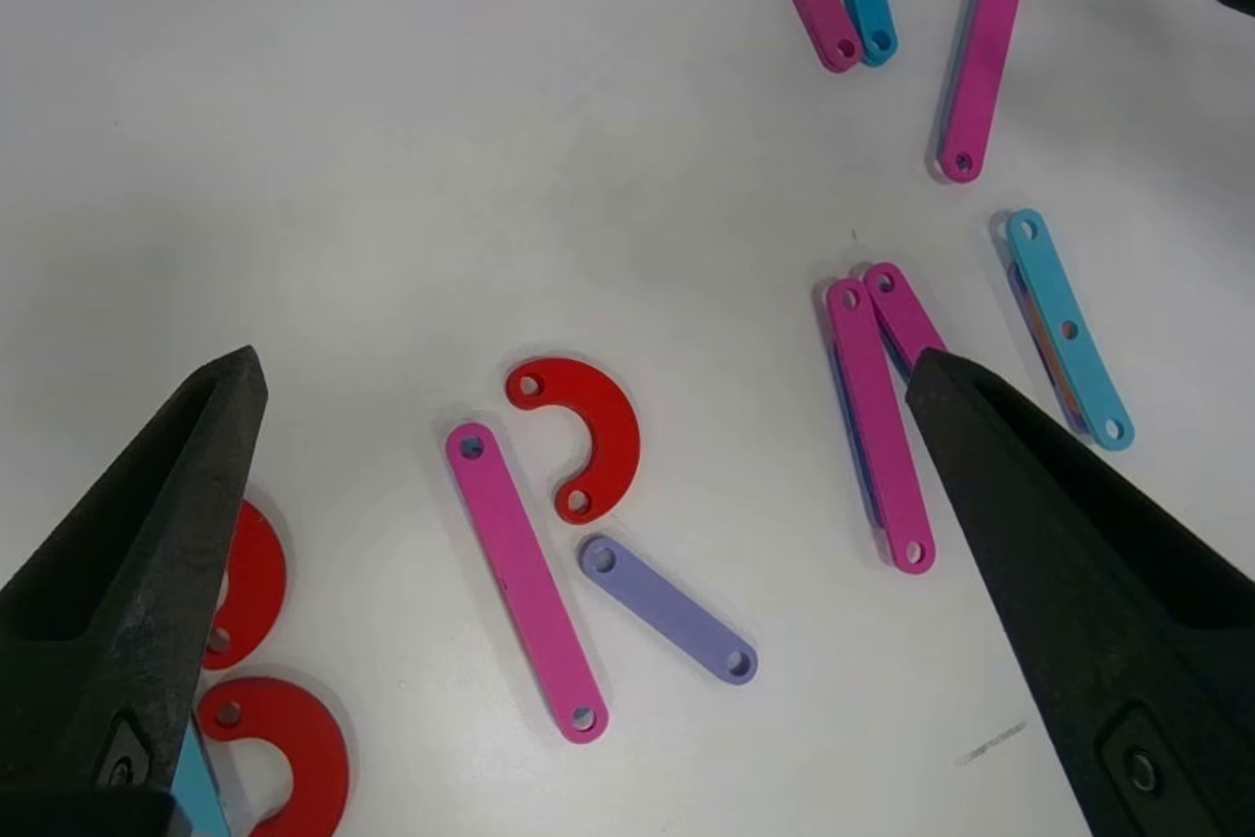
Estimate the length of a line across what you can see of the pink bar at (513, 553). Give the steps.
Real span ≈ 13.0 cm
Edges: (461, 426), (591, 739)
Apparent span = √((591 - 461)² + (739 - 426)²) = 339 px
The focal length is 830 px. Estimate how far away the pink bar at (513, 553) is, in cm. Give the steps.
Distance from the camera = focal length · real span / apparent span = 830 · 13.0 / 339 = 31.8 cm
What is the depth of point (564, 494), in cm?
33.3
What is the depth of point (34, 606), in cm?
7.9
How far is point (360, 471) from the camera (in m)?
0.324
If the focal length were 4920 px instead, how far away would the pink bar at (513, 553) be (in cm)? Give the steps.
Distance from the camera = focal length · real span / apparent span = 4920 · 13.0 / 339 = 188.7 cm
